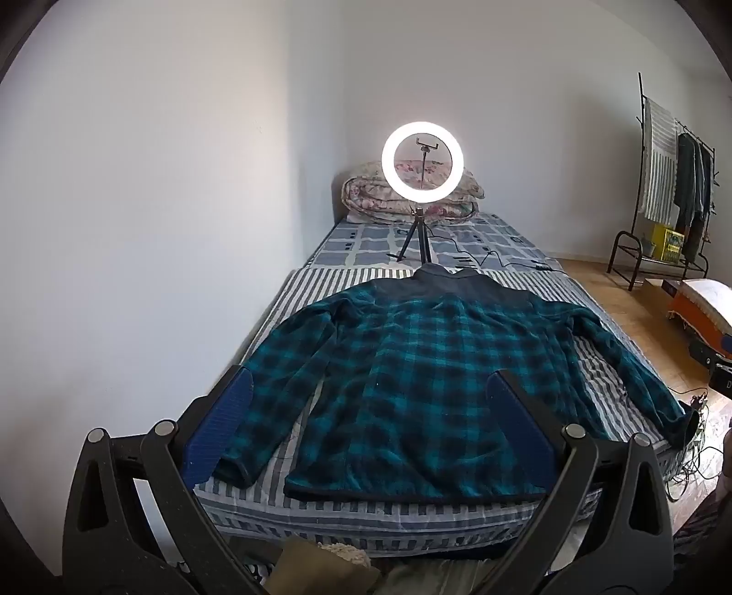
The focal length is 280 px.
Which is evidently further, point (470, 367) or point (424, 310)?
point (424, 310)

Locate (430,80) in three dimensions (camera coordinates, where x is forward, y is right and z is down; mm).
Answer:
(1373, 418, -1358)

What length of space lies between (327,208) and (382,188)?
1.076 feet

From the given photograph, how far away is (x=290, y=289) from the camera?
2.603 ft

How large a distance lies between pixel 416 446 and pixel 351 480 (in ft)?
0.349

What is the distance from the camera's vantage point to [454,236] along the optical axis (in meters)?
1.333

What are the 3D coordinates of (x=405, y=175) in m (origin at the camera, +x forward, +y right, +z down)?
(1.391, 0.215, -0.626)

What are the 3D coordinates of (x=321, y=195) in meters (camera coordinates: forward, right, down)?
(1.225, -0.199, -0.453)

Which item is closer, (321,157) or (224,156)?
(224,156)

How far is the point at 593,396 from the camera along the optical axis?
1.293ft

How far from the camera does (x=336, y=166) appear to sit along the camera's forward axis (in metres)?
1.487

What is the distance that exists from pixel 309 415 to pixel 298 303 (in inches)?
14.76

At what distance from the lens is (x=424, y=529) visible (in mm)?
249

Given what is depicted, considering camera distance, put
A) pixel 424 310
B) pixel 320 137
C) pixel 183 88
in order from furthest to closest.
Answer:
pixel 320 137 > pixel 424 310 > pixel 183 88

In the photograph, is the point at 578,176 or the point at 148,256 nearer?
the point at 148,256

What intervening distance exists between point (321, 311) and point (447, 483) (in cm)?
45.0

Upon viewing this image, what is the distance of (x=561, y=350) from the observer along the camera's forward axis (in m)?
0.512

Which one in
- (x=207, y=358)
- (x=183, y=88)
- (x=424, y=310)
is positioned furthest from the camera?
(x=424, y=310)

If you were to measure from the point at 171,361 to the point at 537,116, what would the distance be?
2173 mm

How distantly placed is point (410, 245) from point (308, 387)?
871mm

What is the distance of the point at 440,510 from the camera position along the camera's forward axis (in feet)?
0.878

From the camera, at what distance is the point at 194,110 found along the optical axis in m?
0.335

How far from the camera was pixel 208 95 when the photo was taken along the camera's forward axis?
1.181ft
